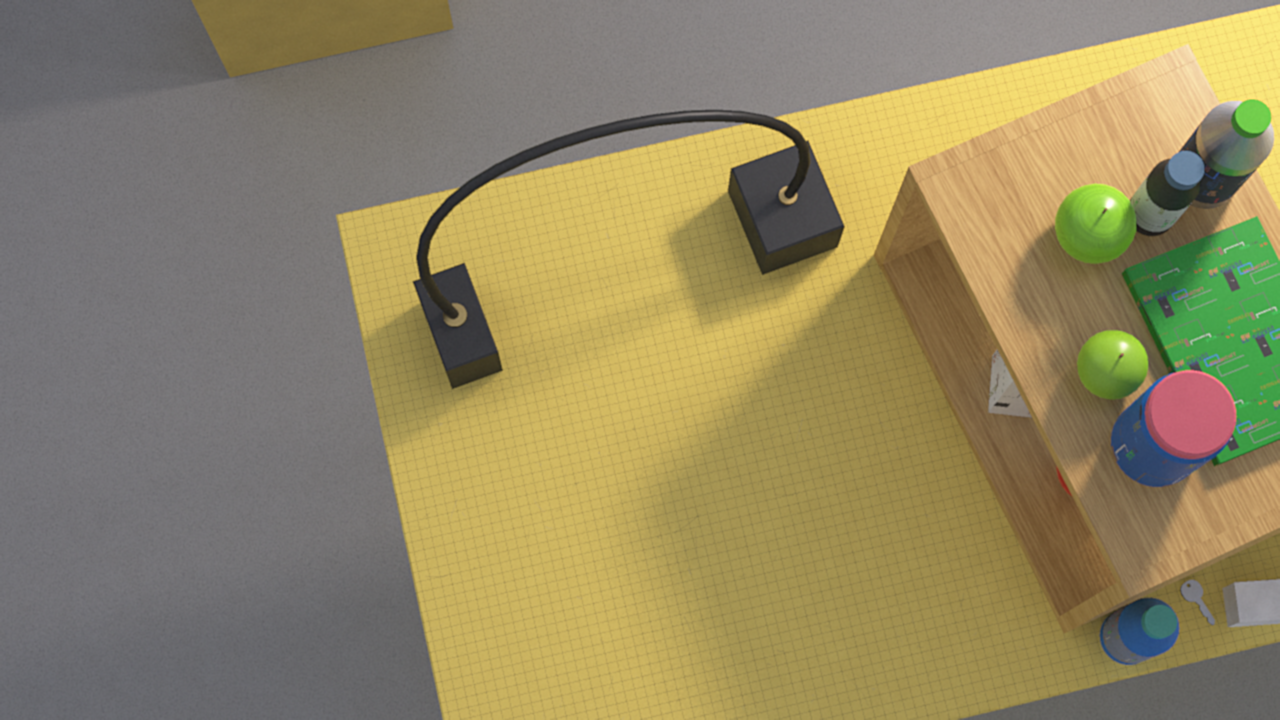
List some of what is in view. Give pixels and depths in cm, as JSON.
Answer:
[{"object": "jar", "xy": [1173, 428], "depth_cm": 169.2}, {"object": "bottle", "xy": [1139, 631], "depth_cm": 194.7}]

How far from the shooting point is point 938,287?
2.12 metres

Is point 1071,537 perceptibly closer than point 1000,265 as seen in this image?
No

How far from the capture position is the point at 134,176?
2901 mm

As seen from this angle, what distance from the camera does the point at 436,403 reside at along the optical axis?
211.0 cm

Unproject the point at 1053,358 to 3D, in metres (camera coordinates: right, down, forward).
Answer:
(0.363, -0.001, 1.839)

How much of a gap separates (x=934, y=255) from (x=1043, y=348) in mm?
312

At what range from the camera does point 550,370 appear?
2.12 m

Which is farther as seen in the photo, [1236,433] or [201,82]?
[201,82]

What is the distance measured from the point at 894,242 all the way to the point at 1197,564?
0.46 metres

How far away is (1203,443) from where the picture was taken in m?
1.69

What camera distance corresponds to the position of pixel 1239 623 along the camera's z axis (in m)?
2.03

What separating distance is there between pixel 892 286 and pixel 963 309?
0.07 metres

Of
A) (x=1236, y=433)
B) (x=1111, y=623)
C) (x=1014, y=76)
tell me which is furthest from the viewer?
(x=1014, y=76)

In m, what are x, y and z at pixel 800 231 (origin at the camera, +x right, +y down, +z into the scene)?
(0.159, -0.127, 2.076)

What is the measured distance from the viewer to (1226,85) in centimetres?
219.6

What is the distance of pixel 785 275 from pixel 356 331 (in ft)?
2.91

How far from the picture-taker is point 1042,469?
208.0cm
